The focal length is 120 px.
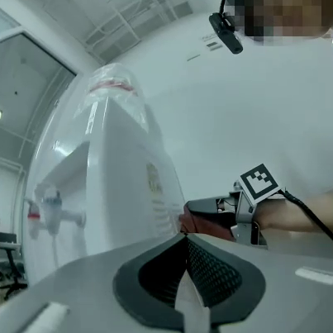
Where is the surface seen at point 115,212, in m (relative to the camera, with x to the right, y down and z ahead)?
(-0.055, 0.048, 0.125)

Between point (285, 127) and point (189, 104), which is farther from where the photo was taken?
point (189, 104)

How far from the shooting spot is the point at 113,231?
111 mm

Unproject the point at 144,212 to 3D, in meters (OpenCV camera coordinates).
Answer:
(-0.033, 0.065, 0.170)

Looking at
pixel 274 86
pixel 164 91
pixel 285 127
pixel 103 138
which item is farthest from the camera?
pixel 164 91

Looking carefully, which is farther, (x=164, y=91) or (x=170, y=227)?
(x=164, y=91)

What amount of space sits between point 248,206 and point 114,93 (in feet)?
1.538

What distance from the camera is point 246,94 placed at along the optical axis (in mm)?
380

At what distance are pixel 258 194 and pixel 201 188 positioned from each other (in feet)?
0.595

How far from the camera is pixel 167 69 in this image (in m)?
0.688

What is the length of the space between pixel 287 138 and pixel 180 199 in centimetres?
37.3

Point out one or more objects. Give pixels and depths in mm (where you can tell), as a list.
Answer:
- tall white water dispenser [112, 179]
- dark red cloth [206, 225]: 240 mm
- clear domed water bottle [117, 88]

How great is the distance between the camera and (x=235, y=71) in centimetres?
44.0

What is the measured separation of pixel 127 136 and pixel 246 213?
251 millimetres

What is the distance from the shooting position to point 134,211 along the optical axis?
6.05 inches

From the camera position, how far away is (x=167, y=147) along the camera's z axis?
467mm

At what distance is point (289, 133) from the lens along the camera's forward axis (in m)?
0.267

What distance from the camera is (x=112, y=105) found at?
195 mm
